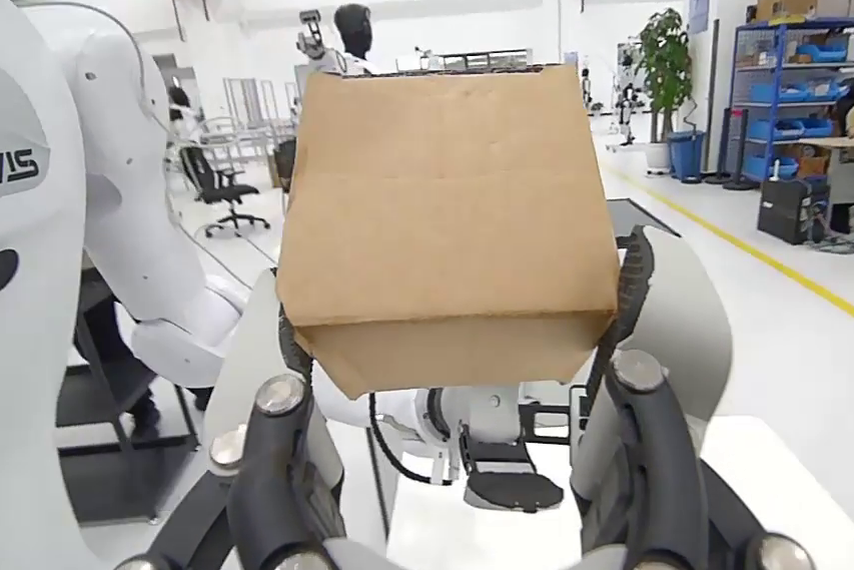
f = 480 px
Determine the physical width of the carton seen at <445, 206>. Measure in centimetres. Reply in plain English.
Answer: Measured across, the carton seen at <445, 206> comes to 7.6 cm.
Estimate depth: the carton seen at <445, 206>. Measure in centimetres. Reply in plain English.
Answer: Looking through the camera, the carton seen at <445, 206> is about 11.4 cm away.
